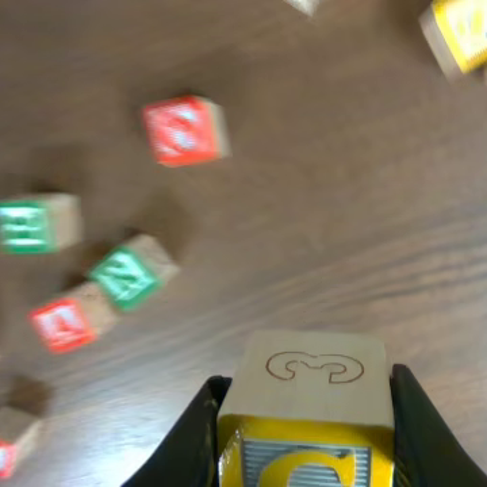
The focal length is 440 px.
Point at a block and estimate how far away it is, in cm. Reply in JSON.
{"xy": [305, 420], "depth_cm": 7.5}
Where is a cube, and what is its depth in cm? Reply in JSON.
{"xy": [184, 121], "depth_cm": 23.2}
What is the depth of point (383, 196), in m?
0.264
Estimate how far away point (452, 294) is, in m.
0.276
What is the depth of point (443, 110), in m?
0.249
